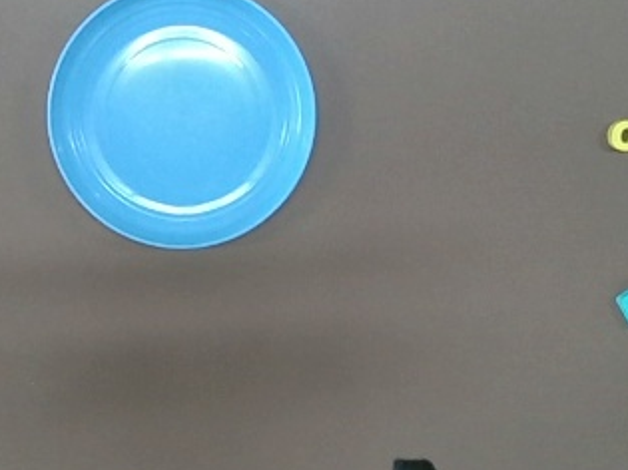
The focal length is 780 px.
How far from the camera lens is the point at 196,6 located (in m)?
0.552

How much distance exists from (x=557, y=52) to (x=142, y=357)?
0.401 metres

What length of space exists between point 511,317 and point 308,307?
16.5 centimetres

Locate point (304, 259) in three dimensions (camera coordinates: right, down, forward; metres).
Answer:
(-0.010, 0.019, 0.615)

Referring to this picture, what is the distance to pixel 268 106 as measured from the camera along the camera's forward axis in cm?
57.8

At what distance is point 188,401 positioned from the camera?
2.050 feet

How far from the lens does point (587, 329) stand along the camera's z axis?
66.3cm

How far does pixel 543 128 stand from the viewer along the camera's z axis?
0.623 metres

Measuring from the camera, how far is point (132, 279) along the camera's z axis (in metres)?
0.598

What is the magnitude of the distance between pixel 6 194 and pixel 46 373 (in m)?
0.148

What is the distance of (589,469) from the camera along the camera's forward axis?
2.260ft

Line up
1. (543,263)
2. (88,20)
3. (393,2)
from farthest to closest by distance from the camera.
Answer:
1. (543,263)
2. (393,2)
3. (88,20)

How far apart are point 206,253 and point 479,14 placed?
0.912ft

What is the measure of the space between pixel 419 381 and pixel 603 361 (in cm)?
15.2

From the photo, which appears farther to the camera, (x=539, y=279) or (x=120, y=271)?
(x=539, y=279)

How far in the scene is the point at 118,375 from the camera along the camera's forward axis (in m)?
0.612

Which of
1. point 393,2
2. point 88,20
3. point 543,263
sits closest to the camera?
point 88,20

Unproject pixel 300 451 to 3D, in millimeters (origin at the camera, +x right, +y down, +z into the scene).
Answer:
(-14, 176, 647)

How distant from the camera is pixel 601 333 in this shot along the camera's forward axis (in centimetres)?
66.6

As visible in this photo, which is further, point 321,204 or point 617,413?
point 617,413

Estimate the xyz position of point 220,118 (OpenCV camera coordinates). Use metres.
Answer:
(-0.072, -0.088, 0.576)

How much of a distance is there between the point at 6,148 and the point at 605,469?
55.5 cm
